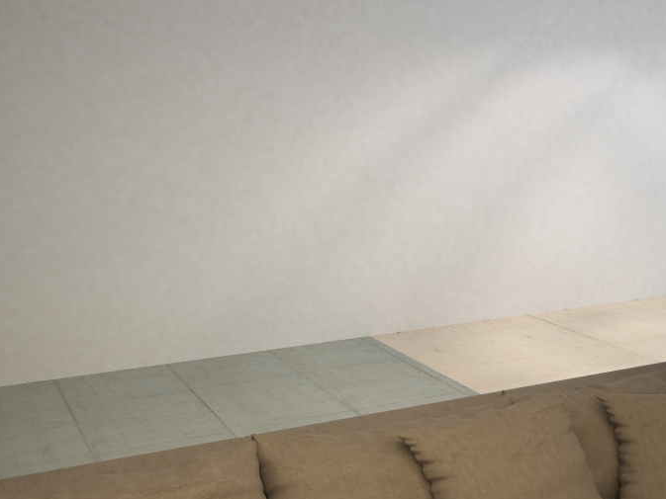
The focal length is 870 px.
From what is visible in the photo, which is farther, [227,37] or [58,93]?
[227,37]

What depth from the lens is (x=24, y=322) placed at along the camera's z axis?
435cm

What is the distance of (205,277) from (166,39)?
1281 mm

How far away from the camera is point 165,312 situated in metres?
4.66

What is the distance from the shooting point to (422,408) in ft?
7.52

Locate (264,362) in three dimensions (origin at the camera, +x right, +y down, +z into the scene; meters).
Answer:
(-0.37, 0.61, 4.74)

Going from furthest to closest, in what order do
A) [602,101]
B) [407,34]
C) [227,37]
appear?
1. [602,101]
2. [407,34]
3. [227,37]

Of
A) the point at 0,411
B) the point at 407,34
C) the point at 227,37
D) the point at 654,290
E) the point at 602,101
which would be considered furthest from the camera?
the point at 654,290

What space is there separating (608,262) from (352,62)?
7.63 ft

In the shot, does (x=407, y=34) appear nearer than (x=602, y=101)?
Yes

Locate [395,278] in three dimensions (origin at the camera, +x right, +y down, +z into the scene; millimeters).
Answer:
(370, 169, 5254)

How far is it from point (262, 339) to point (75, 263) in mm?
1140

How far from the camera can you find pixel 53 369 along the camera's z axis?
4.45 m

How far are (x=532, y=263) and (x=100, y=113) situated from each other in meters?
2.90

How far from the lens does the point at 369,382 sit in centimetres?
441

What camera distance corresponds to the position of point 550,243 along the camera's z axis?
18.8 feet

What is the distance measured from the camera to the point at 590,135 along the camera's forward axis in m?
5.73

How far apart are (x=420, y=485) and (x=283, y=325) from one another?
3038mm

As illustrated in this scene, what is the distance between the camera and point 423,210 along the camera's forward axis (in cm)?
526

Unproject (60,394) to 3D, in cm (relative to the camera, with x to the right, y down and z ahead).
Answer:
(-132, 70, 423)

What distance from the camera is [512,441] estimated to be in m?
2.02

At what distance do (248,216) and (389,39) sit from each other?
4.30 ft

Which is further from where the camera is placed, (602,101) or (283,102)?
(602,101)
